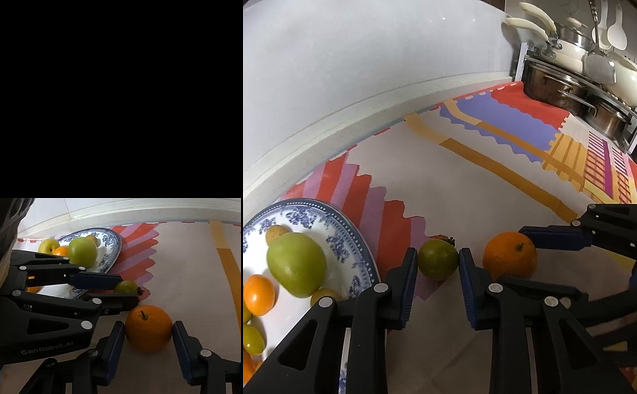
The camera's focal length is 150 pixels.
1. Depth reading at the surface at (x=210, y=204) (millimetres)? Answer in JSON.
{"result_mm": 194}
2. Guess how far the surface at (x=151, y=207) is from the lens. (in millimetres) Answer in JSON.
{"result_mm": 236}
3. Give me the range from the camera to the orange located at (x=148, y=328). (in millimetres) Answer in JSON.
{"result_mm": 103}
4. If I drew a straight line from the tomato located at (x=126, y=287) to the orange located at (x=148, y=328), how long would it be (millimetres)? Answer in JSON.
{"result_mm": 57}
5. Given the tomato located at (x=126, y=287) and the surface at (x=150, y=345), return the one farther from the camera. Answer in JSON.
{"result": "tomato located at (x=126, y=287)"}
